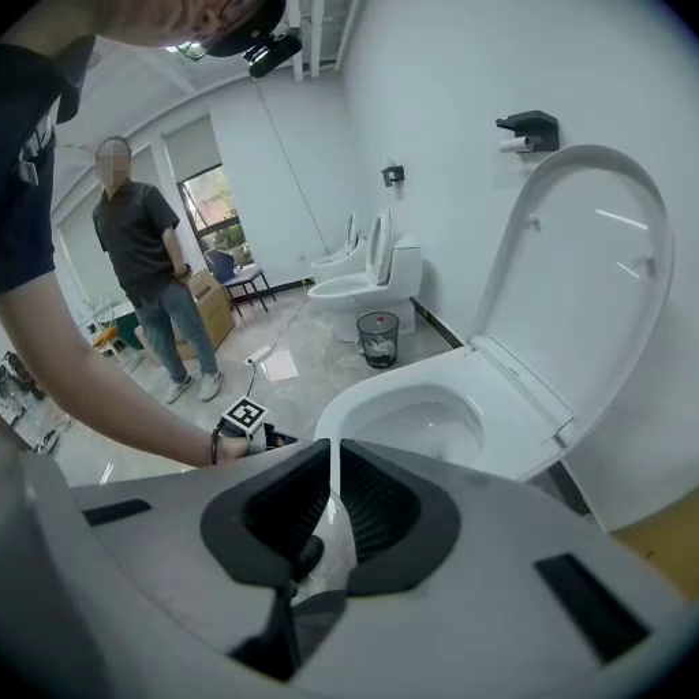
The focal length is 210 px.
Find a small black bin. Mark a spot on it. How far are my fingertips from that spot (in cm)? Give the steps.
Where the fingertips would meet: at (325, 439), depth ≈ 10.7 cm
Small black bin: at (378, 339), depth ≈ 108.5 cm
Ahead = object depth − fingertip depth = 108.5 − 10.7 = 97.8 cm
Right of the fingertips ≈ 22.1 cm
Down from the fingertips ≈ -6.8 cm
Distance = √(ahead² + right² + down²) = √(97.8² + 22.1² + (-6.8)²) = 100.5 cm
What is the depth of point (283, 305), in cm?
233.0
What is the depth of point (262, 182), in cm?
202.8
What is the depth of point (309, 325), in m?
1.808
